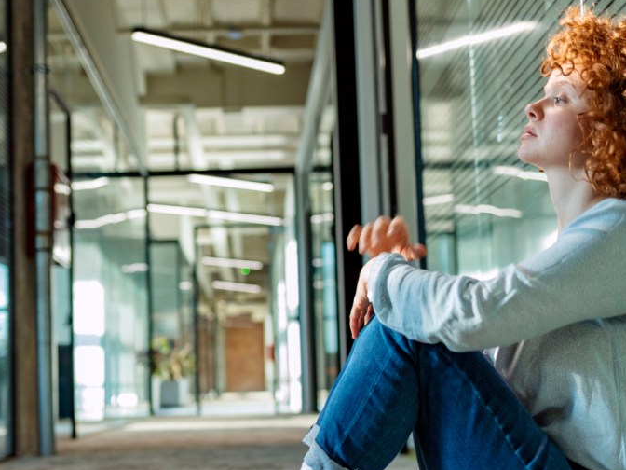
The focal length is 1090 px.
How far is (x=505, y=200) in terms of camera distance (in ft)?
10.5

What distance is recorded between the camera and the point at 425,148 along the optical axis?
181 inches

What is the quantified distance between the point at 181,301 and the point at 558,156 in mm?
13155

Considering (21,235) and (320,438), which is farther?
(21,235)

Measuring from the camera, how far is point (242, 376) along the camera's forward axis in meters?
33.3

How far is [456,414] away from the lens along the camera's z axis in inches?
57.2

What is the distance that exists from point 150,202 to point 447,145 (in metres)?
9.46

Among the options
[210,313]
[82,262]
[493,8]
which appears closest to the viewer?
[493,8]

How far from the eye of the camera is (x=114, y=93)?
32.5 ft

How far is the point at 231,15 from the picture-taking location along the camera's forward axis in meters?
11.2

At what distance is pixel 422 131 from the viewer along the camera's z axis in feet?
15.2

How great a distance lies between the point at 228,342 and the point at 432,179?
28.5 metres

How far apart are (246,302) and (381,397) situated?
85.8 feet

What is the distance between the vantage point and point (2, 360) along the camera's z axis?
5.35 meters

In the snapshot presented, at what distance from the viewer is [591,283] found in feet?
4.54

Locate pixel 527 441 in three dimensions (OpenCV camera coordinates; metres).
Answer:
(0.28, 0.27, 1.44)

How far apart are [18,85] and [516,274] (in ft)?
15.8

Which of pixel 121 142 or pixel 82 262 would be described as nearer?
pixel 82 262

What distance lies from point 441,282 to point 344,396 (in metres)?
0.21

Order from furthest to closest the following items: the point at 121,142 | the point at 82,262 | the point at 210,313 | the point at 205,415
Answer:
the point at 210,313 → the point at 205,415 → the point at 121,142 → the point at 82,262

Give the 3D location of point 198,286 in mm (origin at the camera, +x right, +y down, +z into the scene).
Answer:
(-1838, 833, 17441)

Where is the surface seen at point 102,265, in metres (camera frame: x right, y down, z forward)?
(-1.85, 0.27, 9.51)
